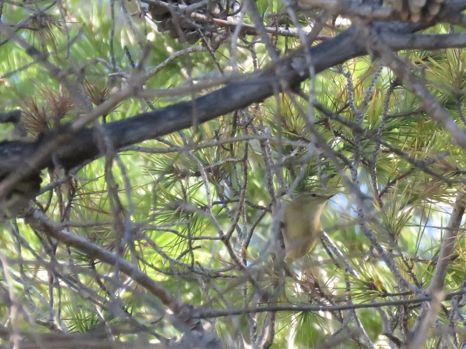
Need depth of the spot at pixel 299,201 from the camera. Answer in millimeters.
965 mm
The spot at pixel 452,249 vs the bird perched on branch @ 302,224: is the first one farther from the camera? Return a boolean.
False
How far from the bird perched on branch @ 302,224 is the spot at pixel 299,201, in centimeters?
3 cm
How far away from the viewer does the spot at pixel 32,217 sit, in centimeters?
65 cm
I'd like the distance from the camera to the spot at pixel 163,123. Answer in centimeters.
60 cm
